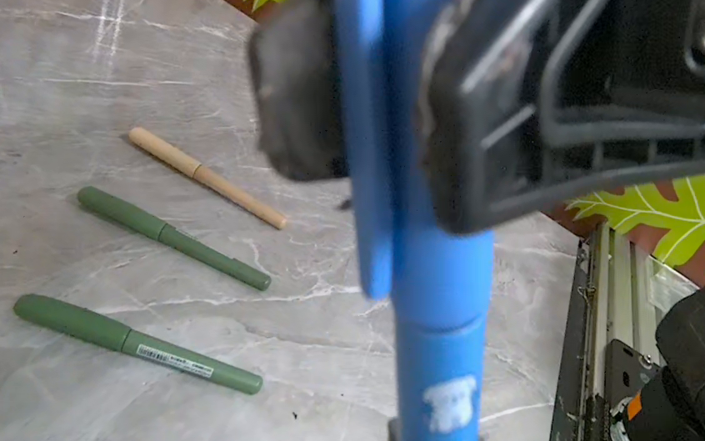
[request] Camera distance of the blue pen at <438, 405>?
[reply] 7.1 cm
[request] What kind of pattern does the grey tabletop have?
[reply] Marble-like white veins
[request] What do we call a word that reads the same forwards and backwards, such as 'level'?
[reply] A word that reads the same both ways is called a palindrome.
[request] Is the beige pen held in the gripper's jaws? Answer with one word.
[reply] No
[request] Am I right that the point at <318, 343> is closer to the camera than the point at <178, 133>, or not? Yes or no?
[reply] Yes
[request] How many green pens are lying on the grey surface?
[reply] There are two green pens on the grey surface.
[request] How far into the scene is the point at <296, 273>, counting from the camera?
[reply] 44.0 cm
